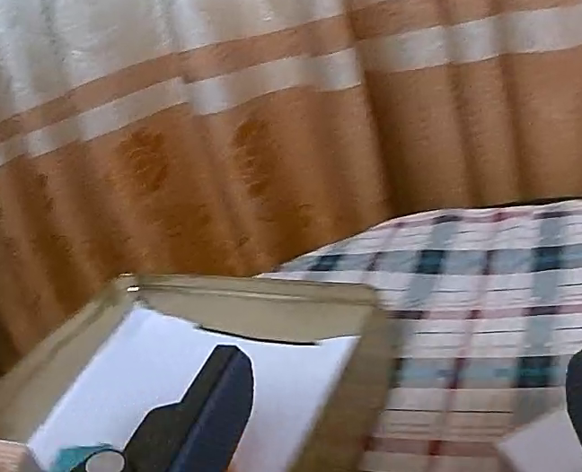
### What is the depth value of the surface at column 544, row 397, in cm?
24 cm.

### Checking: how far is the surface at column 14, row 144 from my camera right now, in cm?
81 cm.

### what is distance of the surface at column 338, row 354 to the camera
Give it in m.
0.31 m.

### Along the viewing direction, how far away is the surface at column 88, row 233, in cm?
76 cm.

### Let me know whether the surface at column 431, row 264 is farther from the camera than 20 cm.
Yes.

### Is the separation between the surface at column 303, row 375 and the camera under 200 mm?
No.

